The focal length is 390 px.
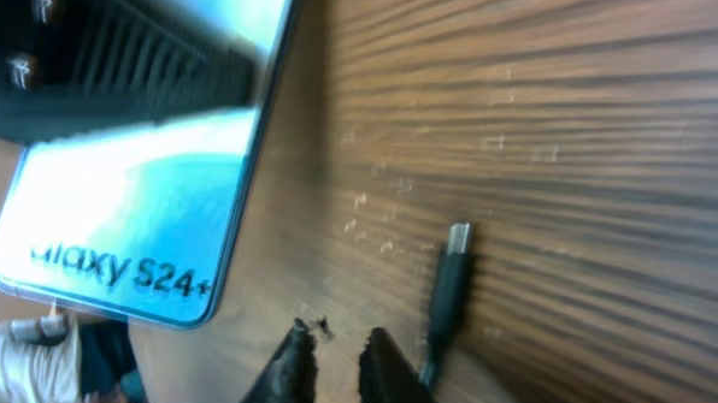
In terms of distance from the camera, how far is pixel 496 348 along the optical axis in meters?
0.09

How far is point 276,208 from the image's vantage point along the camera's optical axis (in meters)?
0.19

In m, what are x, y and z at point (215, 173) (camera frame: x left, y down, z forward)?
(0.046, -0.009, 0.124)

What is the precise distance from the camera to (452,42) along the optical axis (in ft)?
0.33

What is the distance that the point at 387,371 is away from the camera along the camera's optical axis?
0.228ft

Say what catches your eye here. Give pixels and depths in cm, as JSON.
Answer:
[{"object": "table", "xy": [570, 131], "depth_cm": 7.8}]

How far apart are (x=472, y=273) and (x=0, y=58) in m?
0.14

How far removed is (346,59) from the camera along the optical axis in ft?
0.45

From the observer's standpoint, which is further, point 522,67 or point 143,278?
point 143,278

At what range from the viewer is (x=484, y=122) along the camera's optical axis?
94mm

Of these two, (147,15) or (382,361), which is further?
(147,15)

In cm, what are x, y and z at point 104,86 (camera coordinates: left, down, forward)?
(7.6, -3.4, 11.3)

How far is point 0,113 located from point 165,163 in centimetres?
4.3

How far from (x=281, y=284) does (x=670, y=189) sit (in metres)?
0.15

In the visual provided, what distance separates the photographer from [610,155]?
2.86 inches

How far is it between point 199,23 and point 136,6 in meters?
0.02

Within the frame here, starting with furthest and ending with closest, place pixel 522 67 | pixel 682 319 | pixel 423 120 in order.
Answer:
pixel 423 120 > pixel 522 67 > pixel 682 319

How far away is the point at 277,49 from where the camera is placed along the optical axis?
130 millimetres
